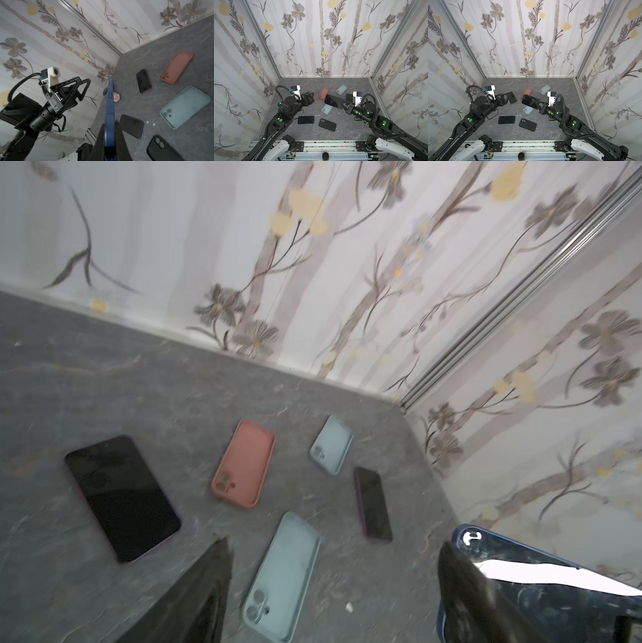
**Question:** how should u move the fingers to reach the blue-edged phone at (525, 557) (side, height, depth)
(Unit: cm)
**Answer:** Right by 12.8 centimetres, down by 8.1 centimetres, forward by 5.3 centimetres

